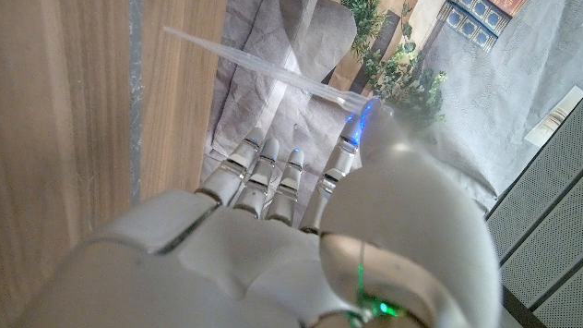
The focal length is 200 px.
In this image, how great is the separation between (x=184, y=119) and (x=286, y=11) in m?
0.29

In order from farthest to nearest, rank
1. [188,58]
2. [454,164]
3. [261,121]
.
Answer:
[454,164] > [261,121] > [188,58]

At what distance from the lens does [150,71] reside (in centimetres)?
24.7

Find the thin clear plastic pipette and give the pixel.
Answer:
(266,67)

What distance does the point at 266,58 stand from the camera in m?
0.46

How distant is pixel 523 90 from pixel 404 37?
32.1 cm

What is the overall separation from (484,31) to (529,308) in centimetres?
140.7

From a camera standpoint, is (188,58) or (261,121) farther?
(261,121)

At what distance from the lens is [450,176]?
58.0 centimetres

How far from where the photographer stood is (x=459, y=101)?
0.48 m

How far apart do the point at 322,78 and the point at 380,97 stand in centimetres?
14.2

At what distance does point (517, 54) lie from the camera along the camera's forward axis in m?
0.44

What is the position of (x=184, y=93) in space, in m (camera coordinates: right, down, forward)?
(-0.175, -0.106, 0.345)

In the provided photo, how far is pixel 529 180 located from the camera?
3.420ft

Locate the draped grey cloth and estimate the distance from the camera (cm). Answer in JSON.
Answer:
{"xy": [264, 107], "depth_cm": 48.8}

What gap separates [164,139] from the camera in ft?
1.05

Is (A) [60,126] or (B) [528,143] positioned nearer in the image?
(A) [60,126]

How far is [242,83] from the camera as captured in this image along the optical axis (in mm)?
474

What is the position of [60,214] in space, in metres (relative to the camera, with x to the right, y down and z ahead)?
(-0.198, 0.040, 0.179)
